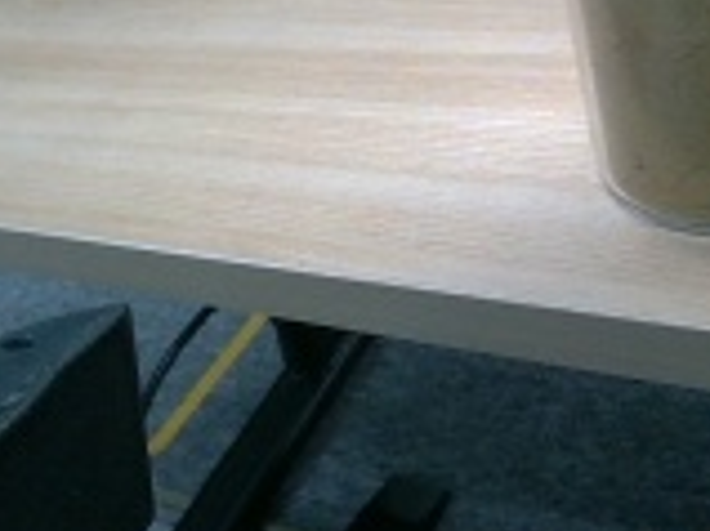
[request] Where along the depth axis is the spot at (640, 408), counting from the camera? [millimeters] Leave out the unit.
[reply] 751
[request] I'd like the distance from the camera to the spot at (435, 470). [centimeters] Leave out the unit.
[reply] 77.0
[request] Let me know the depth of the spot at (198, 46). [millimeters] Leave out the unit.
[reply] 257
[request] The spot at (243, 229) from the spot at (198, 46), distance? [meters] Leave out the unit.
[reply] 0.088
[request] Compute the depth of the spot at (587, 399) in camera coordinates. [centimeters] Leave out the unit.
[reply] 77.3
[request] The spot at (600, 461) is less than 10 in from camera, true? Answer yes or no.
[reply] no
